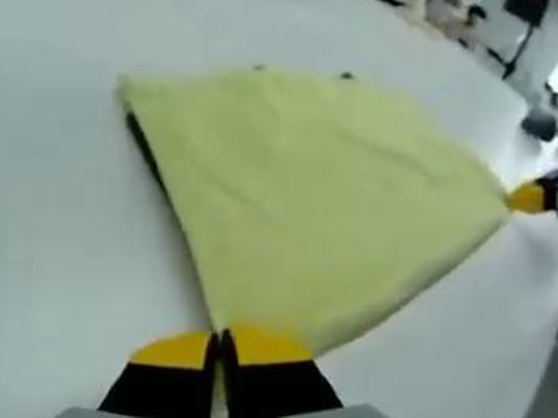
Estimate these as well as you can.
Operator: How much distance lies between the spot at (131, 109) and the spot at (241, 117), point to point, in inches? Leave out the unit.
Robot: 3.1
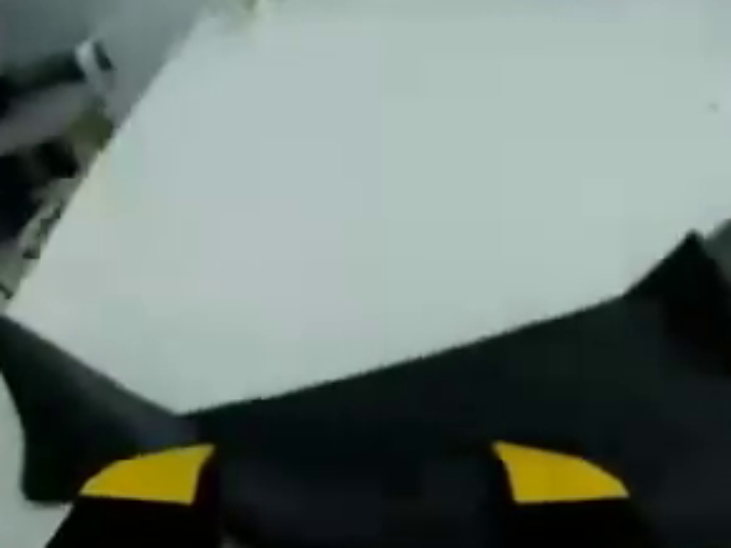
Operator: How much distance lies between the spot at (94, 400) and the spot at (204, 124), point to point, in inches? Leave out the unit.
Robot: 11.6
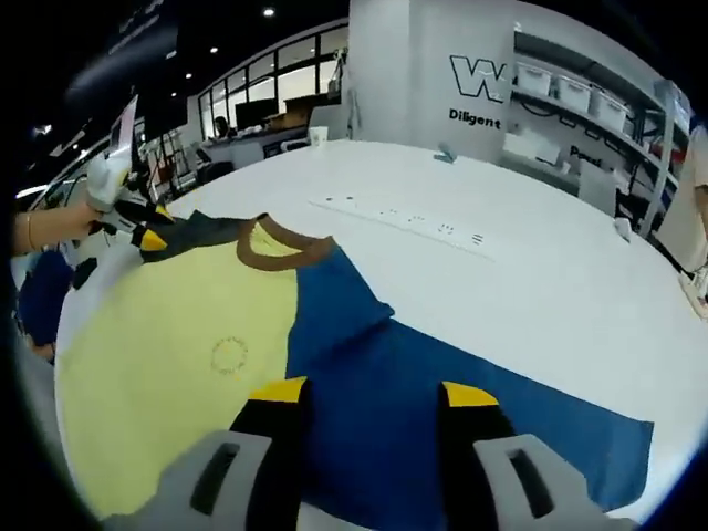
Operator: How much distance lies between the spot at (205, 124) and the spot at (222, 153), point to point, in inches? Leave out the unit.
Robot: 156.2
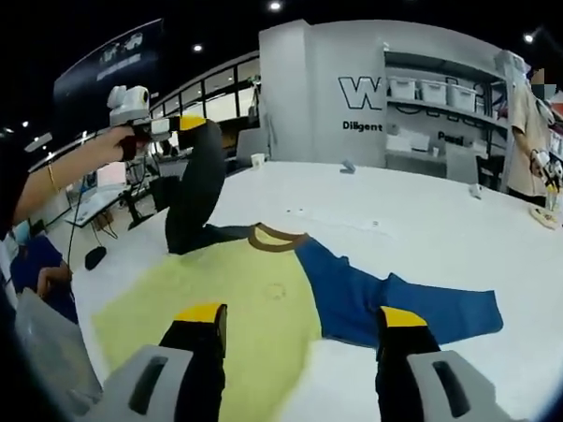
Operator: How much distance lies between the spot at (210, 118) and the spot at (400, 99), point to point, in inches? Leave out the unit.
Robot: 149.0
